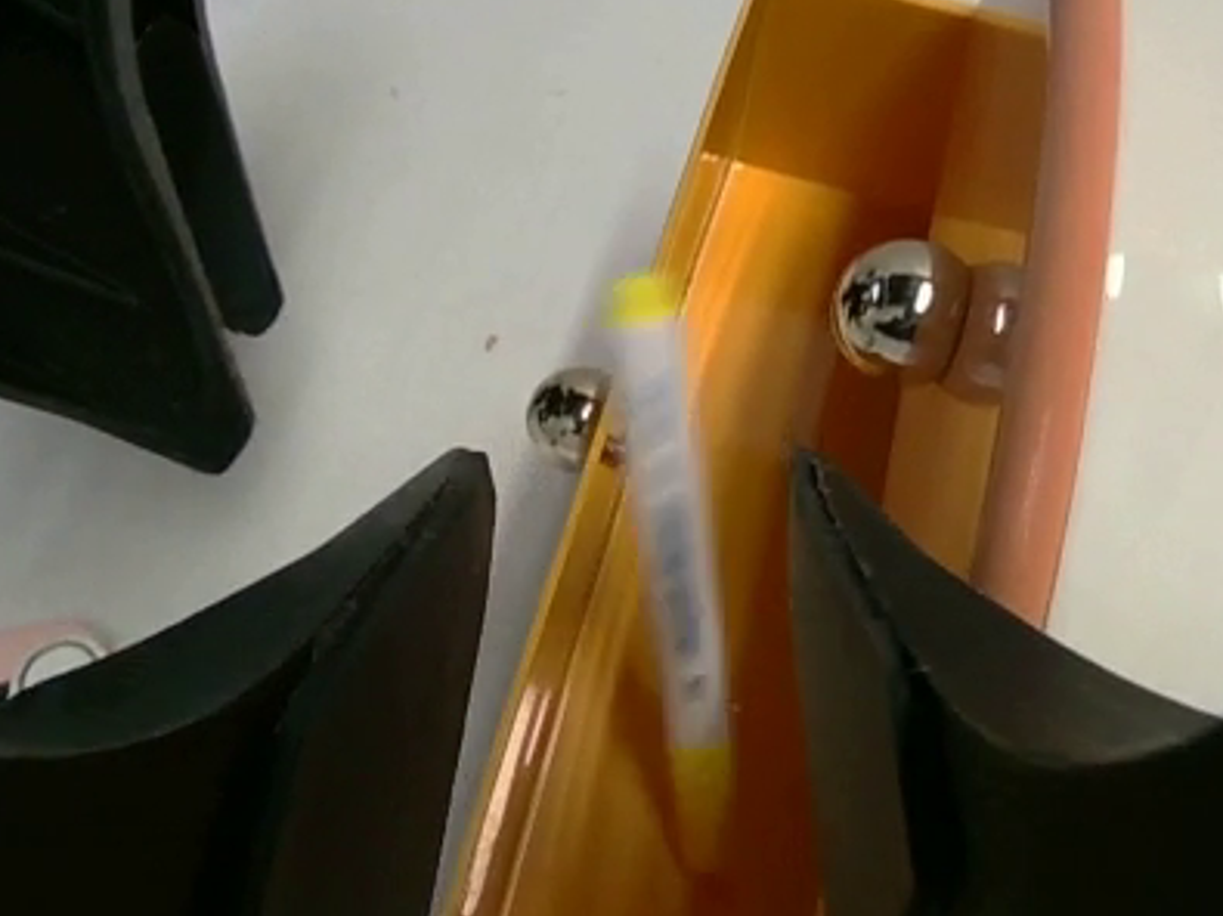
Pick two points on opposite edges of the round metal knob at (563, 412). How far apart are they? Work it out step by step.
Actual span ≈ 1.9 cm
Edge pixels: (549, 455), (578, 370)
Span in pixels = √((578 − 549)² + (455 − 370)²) = 90 px
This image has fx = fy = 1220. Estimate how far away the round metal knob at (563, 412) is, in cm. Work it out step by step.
Depth = focal length × actual span ÷ span in pixels = 1220 × 1.9 ÷ 90 = 25.8 cm
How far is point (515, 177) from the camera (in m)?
0.459
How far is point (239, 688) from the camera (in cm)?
7.7
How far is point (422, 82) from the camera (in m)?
0.480
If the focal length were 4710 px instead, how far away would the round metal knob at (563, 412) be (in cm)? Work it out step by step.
Depth = focal length × actual span ÷ span in pixels = 4710 × 1.9 ÷ 90 = 99.4 cm
